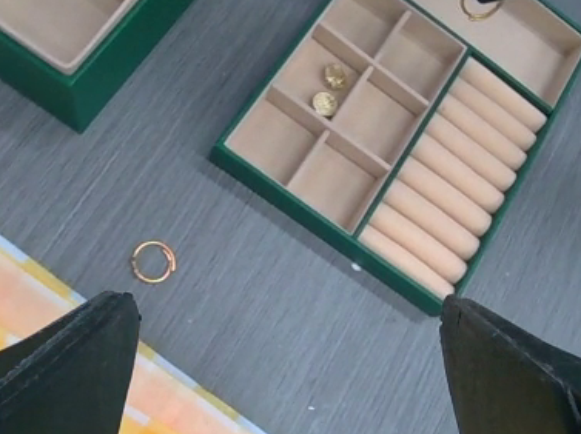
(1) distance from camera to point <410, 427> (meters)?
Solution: Somewhere near 0.325 meters.
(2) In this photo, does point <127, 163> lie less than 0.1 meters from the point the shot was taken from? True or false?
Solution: False.
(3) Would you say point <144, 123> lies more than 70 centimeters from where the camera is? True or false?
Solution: False.
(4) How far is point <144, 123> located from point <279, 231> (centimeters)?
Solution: The distance is about 9.4 centimeters.
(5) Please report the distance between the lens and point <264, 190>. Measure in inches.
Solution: About 12.9 inches from the camera.
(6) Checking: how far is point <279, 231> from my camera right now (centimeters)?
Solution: Close to 33.4 centimeters.
